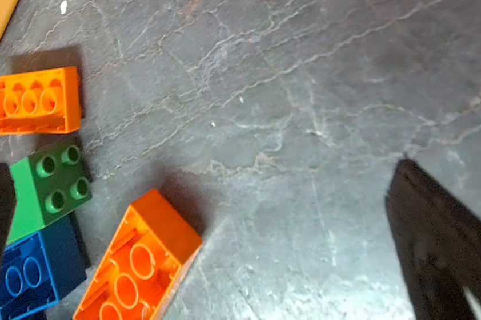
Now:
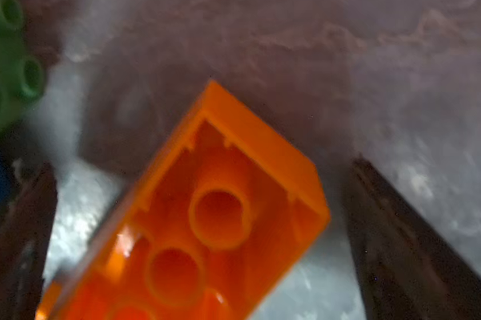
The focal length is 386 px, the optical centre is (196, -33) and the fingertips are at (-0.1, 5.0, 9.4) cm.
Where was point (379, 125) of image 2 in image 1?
[244, 222]
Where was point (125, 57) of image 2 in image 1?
[125, 177]
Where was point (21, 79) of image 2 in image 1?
[75, 189]
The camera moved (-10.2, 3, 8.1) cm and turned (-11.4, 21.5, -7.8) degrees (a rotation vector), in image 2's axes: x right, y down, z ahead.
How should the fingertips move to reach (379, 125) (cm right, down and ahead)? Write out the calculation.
Same point in image 1: (244, 222)
Lens distortion: small
With the camera's turn undone = (244, 222) rotated by (11.4, -21.5, 7.8) degrees = (71, 124)
Parallax in x = 71 − 379 = -308 px
Pixels from centre = 71 − 196 = -125 px
Depth = (focal length × move right − pixels from centre × move ahead) / parallax = (386 × (-10.2) − (-125) × 8.1) / (-308) = (-3937.2 − (-1012.5)) / (-308) = -2924.7 / (-308) = 9.5 cm
Right of the camera ≈ 4.5 cm
Down from the camera ≈ 3.7 cm
From the fingertips = (right, down, depth) − fingertips = (4.5, 3.7, 9.5) − (-0.1, 5.0, 9.4) = (4.6, -1.3, 0.1) cm
Between the fingers? maybe
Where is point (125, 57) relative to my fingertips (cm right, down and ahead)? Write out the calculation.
Same point in image 1: (125, 177)
Lens distortion: small
With the camera's turn undone = (125, 177) rotated by (11.4, -21.5, 7.8) degrees = (-57, 88)
Parallax in x = -57 − 125 = -182 px
Pixels from centre = -57 − 196 = -253 px
Depth = (focal length × move right − pixels from centre × move ahead) / parallax = (386 × (-10.2) − (-253) × 8.1) / (-182) = (-3937.2 − (-2049.3)) / (-182) = -1887.9 / (-182) = 10.4 cm
Right of the camera = (x − centre x) × depth / focal length = (125 − 196) × 10.4 / 386 = -1.9 cm
Down from the camera = (y − centre y) × depth / focal length = (57 − (-33)) × 10.4 / 386 = 2.4 cm
From the fingertips = (right, down, depth) − fingertips = (-1.9, 2.4, 10.4) − (-0.1, 5.0, 9.4) = (-1.8, -2.6, 1.0) cm
Between the fingers? no
